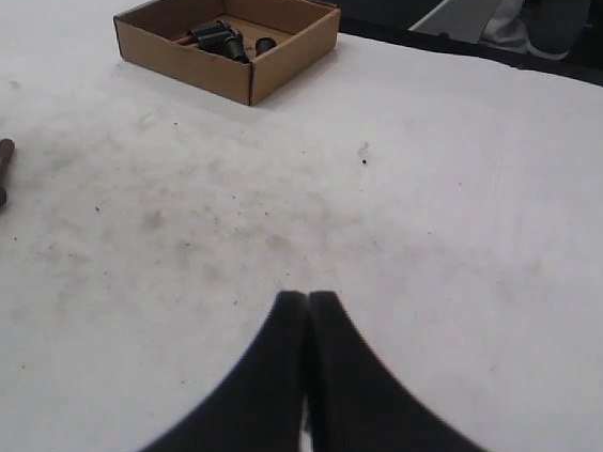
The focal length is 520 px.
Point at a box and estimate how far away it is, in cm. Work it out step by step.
Position in the image: (218, 72)
Opposite edges: (124, 12), (314, 60)
Span in pixels = √((314 - 124)² + (60 - 12)²) = 196 px
Physical span ≈ 17.9 cm
Depth = focal length · physical span / span in pixels = 520 · 17.9 / 196 = 47.5 cm
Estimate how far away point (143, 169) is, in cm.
36.9
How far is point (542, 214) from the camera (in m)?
0.361
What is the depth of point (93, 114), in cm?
41.9
